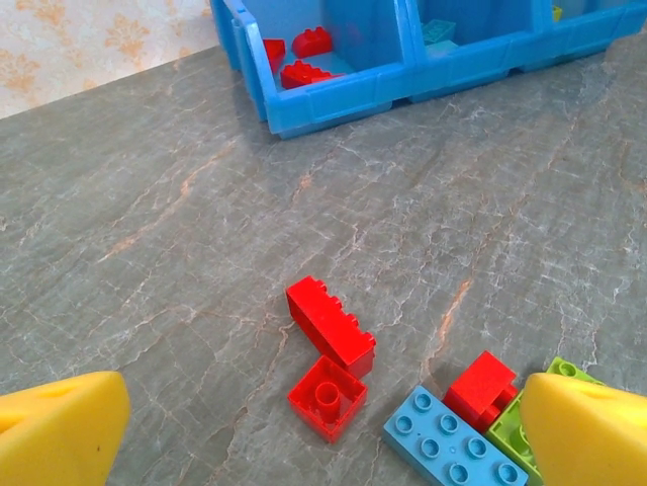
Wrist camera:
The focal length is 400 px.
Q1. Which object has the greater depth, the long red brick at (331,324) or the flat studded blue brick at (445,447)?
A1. the long red brick

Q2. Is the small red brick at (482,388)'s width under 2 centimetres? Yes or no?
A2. no

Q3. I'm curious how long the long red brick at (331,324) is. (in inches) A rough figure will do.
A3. 3 inches

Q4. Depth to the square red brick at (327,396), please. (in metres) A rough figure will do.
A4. 0.22 metres

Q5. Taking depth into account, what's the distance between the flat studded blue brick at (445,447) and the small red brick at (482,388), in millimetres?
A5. 35 millimetres

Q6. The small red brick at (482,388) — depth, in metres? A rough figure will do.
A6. 0.20 metres

